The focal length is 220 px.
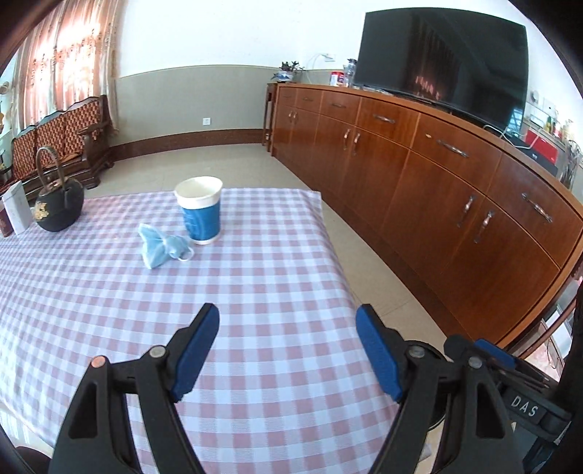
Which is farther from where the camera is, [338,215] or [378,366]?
[338,215]

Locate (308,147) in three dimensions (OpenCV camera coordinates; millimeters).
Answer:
(174, -733, 1488)

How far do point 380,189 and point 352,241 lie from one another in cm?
32.4

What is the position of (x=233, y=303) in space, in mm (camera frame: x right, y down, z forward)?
(-60, 65, 249)

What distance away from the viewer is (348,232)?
4.014 ft

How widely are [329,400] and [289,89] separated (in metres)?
2.016

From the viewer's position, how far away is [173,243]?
0.275 metres

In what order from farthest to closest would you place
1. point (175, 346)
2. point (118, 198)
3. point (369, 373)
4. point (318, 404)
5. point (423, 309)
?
point (423, 309), point (118, 198), point (369, 373), point (318, 404), point (175, 346)

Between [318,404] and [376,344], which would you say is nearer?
[376,344]

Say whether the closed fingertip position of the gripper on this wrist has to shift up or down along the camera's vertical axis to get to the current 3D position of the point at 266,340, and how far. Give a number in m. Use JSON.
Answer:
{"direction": "down", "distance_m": 0.061}

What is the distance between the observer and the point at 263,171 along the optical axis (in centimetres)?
180.0

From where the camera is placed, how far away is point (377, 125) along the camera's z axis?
88.2cm

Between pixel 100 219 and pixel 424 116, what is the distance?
1.085 meters

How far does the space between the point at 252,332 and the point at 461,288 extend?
82.4 centimetres

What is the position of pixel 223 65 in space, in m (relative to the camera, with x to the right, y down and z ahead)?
(-0.661, -1.963, 1.722)

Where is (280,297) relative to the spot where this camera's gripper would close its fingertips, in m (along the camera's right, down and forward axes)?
(-0.005, 0.024, 0.133)

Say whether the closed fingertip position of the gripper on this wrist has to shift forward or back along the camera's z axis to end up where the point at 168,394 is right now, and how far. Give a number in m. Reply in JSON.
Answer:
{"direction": "back", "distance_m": 0.078}

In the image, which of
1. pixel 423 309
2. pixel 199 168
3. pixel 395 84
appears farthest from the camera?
pixel 199 168

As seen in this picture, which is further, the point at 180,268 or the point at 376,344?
the point at 180,268

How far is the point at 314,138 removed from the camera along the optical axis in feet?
4.578

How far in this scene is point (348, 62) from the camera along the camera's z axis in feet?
4.335

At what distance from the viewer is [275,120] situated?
1917 millimetres

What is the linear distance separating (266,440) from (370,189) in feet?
3.631

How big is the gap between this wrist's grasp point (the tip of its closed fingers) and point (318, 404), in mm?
119

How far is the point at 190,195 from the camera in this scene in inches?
11.67

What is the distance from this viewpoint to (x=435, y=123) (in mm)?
603

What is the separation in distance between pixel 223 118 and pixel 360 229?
203.3 centimetres
